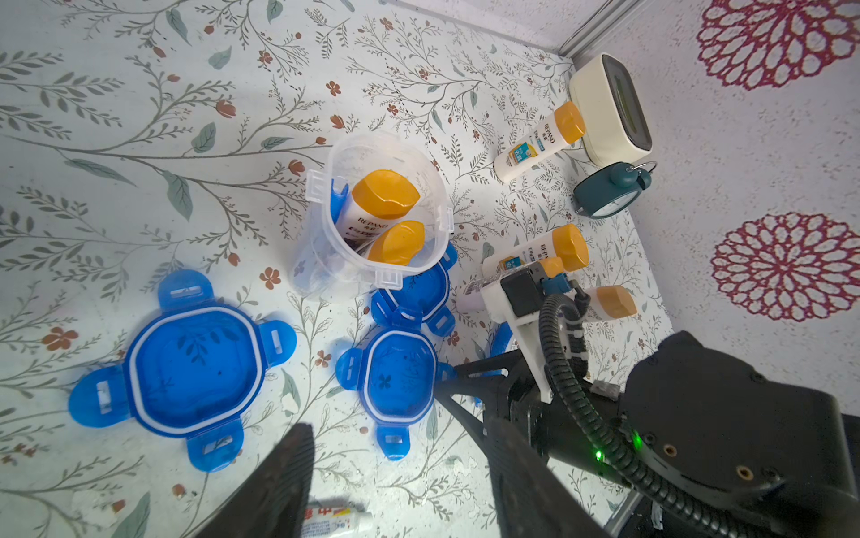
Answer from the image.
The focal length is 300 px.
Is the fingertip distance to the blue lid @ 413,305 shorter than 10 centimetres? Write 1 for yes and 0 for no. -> 0
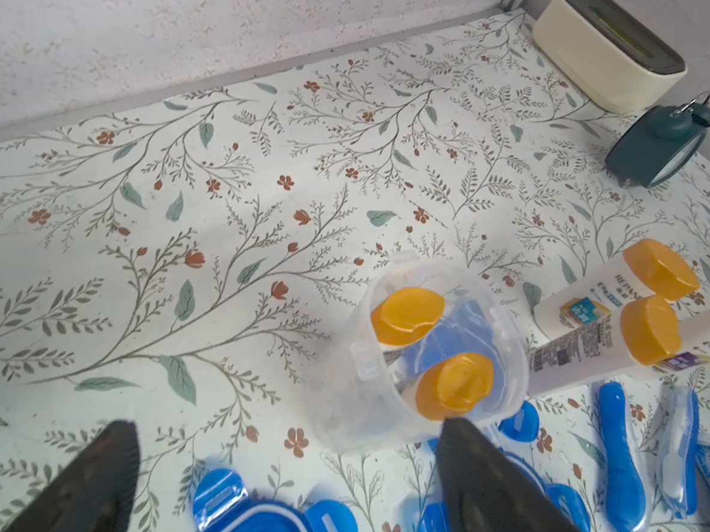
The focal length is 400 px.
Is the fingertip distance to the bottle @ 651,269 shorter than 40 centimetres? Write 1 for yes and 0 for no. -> 1
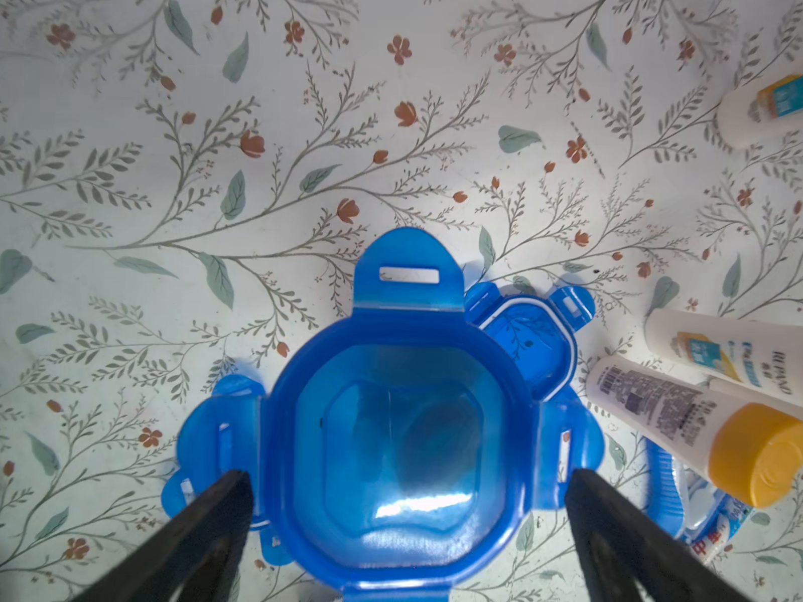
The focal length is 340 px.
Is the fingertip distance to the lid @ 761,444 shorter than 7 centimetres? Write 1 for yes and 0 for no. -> 0
